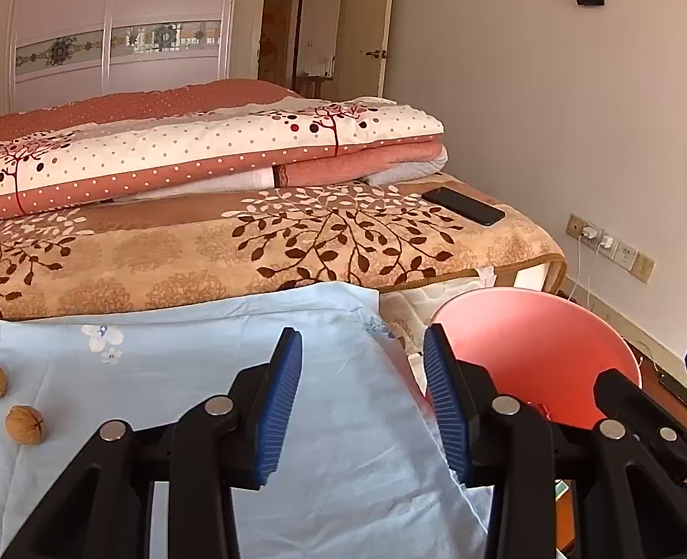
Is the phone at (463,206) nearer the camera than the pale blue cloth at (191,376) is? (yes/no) no
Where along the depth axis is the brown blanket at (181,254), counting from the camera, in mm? 458 millimeters
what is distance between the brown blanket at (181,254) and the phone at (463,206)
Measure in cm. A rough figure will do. 49 centimeters
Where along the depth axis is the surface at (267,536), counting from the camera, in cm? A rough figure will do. 19 centimeters
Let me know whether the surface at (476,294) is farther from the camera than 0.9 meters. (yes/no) no
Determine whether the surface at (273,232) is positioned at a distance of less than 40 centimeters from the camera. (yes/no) no
